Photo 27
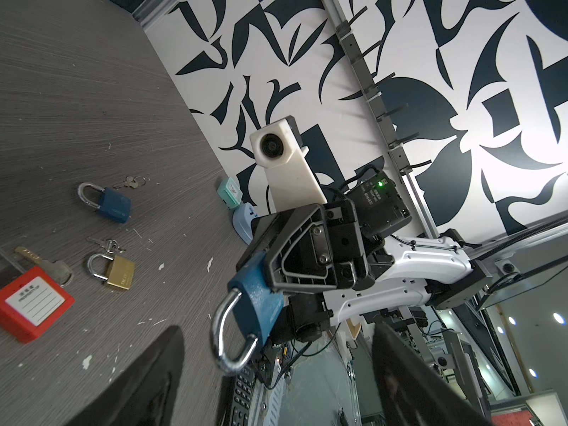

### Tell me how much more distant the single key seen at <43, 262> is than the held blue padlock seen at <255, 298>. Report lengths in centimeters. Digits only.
10.1

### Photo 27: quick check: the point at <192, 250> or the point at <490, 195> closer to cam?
point at <192, 250>

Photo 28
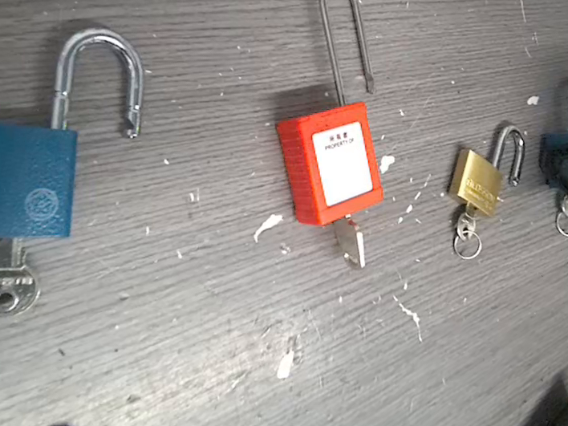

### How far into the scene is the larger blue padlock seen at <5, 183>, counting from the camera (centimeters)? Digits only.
17.9

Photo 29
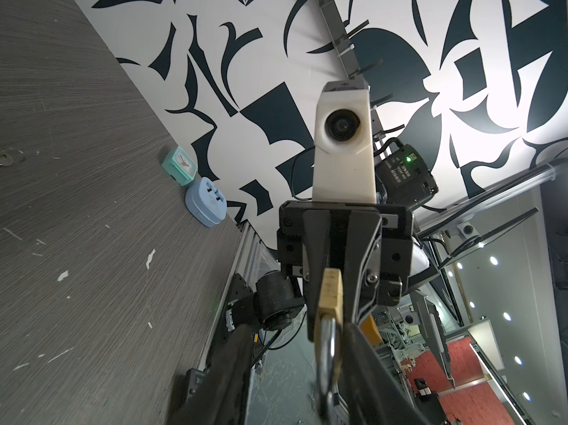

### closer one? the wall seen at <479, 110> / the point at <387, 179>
point at <387, 179>

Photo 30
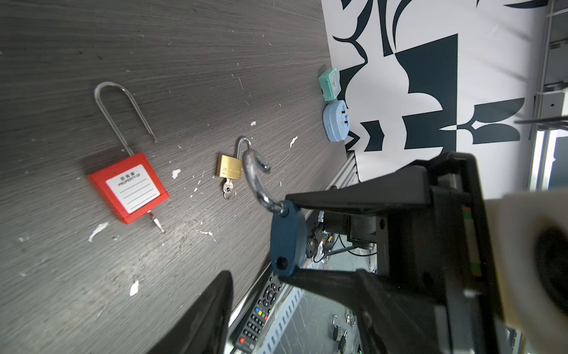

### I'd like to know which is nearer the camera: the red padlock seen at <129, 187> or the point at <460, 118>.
red padlock seen at <129, 187>

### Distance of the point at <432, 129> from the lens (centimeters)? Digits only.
56.7

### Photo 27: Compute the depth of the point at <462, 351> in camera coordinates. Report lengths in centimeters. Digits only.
60.9

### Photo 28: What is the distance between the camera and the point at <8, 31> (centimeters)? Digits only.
18.8

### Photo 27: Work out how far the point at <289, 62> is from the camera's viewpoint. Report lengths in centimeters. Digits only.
64.0

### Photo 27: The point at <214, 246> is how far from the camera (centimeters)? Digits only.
49.1

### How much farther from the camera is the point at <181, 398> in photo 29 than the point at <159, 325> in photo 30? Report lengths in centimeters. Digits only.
12.6

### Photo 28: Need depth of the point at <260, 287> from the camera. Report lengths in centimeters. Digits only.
24.5

